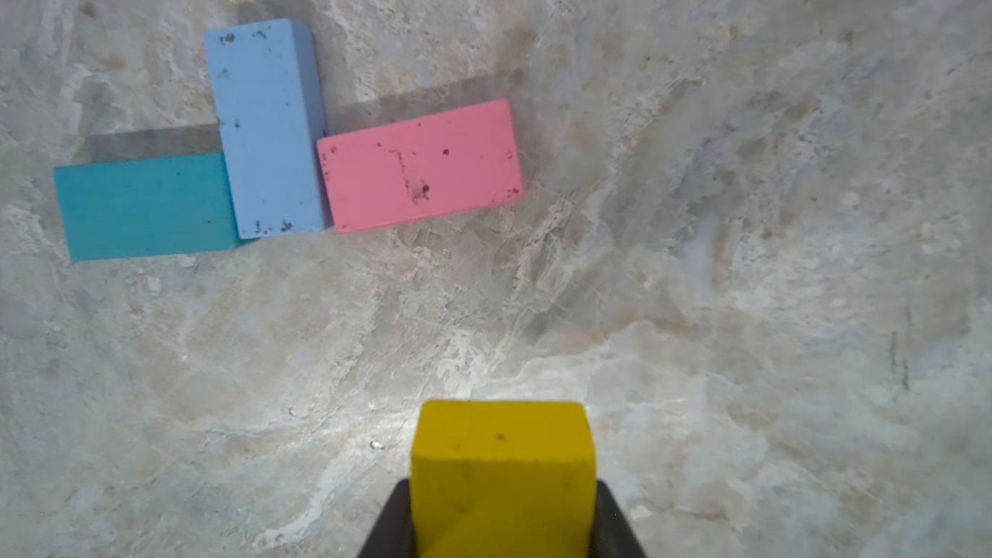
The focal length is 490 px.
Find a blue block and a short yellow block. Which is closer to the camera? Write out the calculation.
Blue block: pixel (260, 58), depth ~ 14.7 cm
Short yellow block: pixel (501, 458), depth ~ 7.6 cm
Compare the depths: 7.6 < 14.7
Closer to the camera: short yellow block
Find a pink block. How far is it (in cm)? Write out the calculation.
Pixel: (433, 166)
Edges: (326, 187), (517, 149)
Apparent span = sqrt((517 - 326)**2 + (187 - 149)**2) = 195 px
Physical span ~ 6.0 cm
Distance = focal length * physical span / apparent span = 490 * 6.0 / 195 = 15.1 cm
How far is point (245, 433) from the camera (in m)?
0.182
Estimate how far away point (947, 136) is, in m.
0.151
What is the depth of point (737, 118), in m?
0.154
